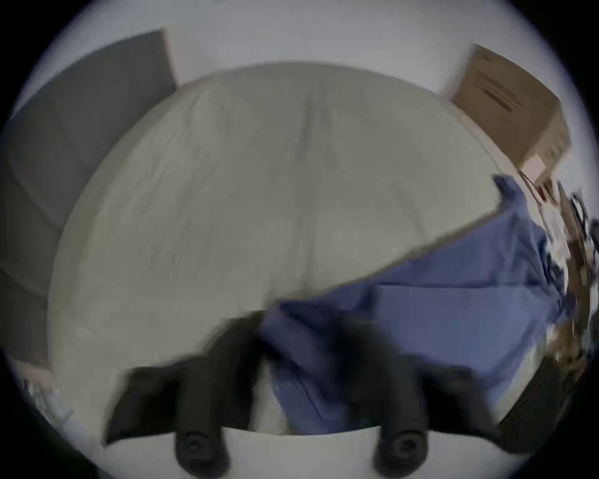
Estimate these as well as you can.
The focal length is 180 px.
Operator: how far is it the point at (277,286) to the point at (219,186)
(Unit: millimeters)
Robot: ~116 millimetres
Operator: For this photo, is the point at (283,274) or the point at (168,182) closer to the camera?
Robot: the point at (283,274)
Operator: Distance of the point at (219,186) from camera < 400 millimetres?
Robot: yes
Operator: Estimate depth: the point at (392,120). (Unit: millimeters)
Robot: ~238 millimetres
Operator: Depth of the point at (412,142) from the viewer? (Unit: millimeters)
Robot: ~207 millimetres
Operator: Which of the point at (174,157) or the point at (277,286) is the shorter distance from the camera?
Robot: the point at (277,286)
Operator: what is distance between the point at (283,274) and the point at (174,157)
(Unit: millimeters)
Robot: ~232 millimetres
